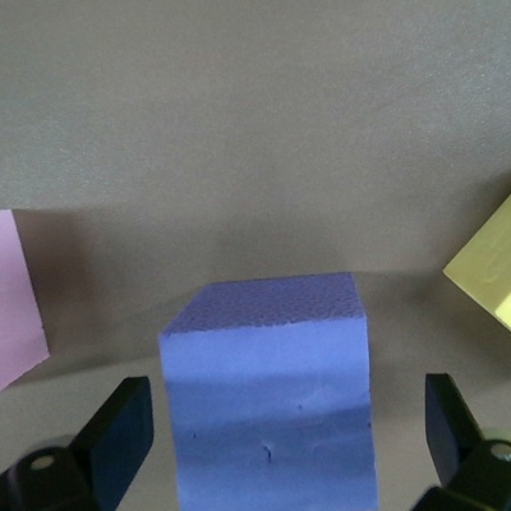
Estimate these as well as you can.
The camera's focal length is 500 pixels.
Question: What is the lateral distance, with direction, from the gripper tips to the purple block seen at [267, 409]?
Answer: 4 millimetres left

